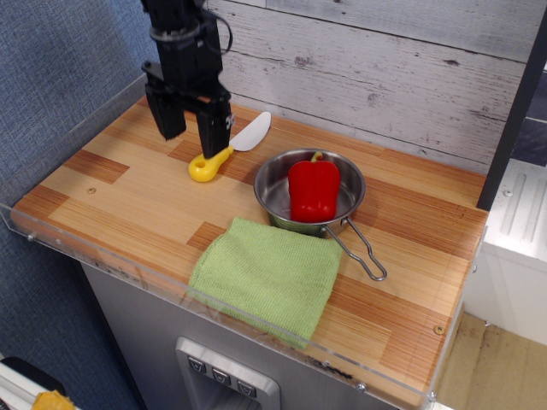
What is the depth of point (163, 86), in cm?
46.5
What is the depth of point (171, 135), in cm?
49.1
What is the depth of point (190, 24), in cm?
40.4
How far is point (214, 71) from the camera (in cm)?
44.5
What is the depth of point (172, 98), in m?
0.458
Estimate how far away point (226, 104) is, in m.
0.421
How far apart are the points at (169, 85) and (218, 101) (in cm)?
4.4
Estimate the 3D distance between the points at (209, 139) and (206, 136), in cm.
0.4
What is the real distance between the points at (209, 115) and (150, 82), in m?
0.085
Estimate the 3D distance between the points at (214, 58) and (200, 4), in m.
0.048
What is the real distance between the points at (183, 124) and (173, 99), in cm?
4.3
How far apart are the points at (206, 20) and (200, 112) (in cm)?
7.4
